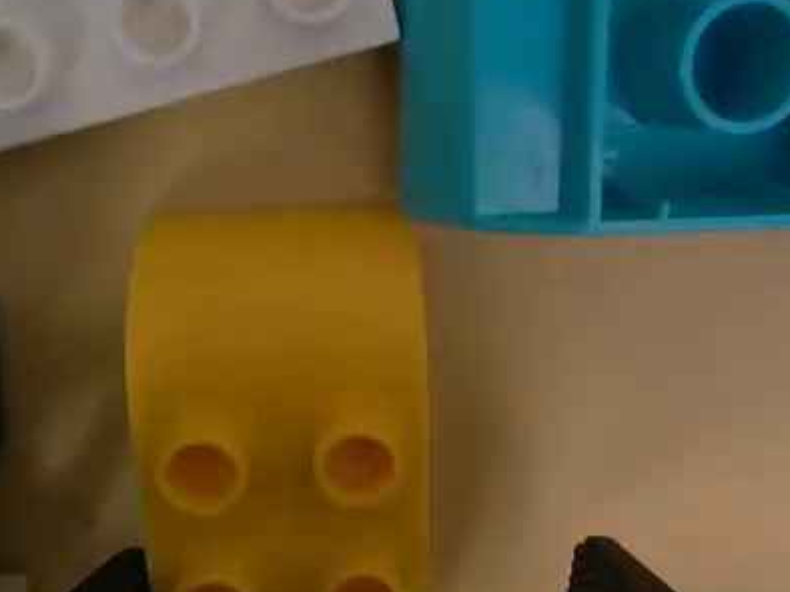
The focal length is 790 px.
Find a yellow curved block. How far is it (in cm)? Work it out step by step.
Position in the image: (277, 281)
Endpoints: (135, 458), (427, 442)
Size in the image = √((427 - 135)² + (458 - 442)²) = 292 px
Actual size ≈ 3.1 cm
Depth = focal length · actual size / size in the image = 790 · 3.1 / 292 = 8.4 cm
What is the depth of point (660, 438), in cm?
10.8
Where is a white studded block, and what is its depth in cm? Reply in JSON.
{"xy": [9, 43], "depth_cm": 8.1}
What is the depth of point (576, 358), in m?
0.105
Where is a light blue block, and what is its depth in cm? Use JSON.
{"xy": [508, 63], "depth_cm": 7.6}
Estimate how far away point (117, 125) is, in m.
0.096
